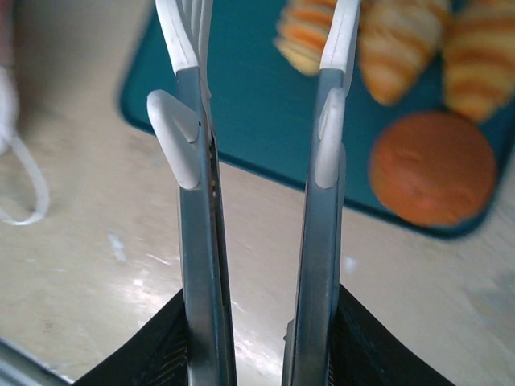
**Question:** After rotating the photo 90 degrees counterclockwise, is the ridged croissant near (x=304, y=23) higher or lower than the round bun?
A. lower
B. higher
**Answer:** A

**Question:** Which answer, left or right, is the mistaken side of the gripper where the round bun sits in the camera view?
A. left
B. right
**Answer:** A

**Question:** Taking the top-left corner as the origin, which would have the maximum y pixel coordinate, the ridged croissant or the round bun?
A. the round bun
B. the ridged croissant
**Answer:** A

